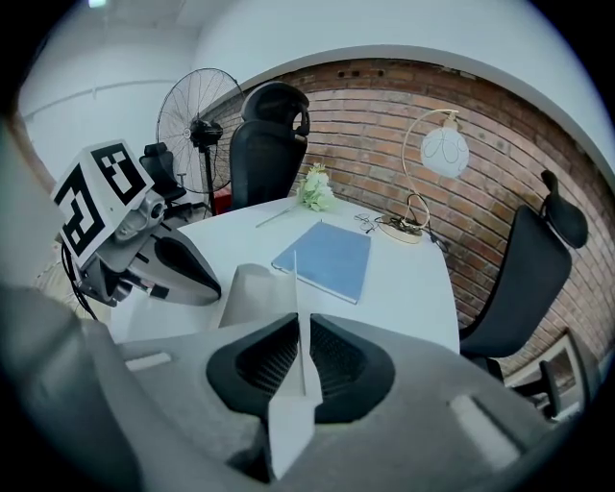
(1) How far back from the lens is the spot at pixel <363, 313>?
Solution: around 18.4 cm
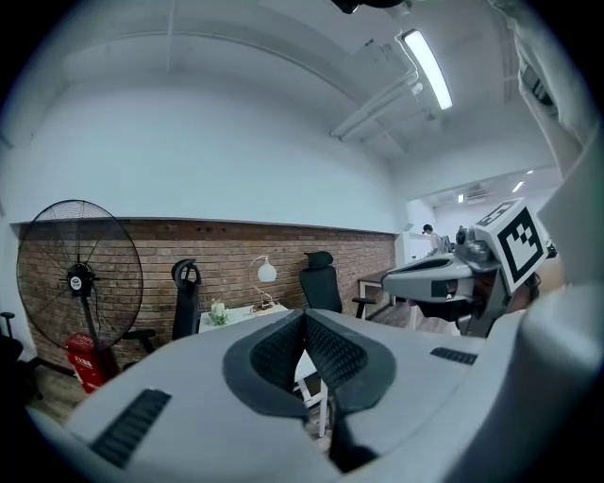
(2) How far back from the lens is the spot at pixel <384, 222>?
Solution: around 223.7 cm
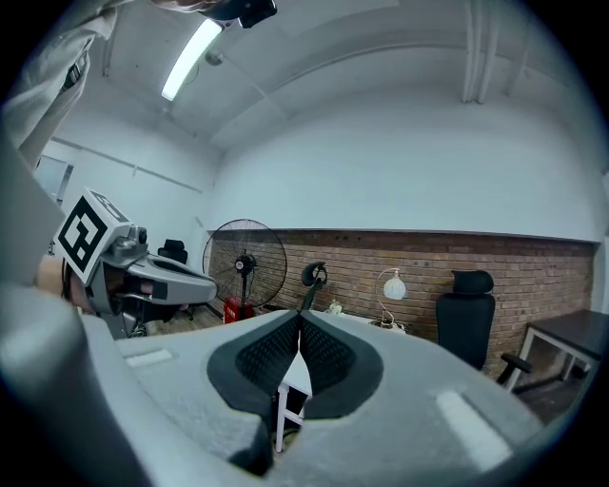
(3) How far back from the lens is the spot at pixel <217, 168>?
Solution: around 257.4 cm
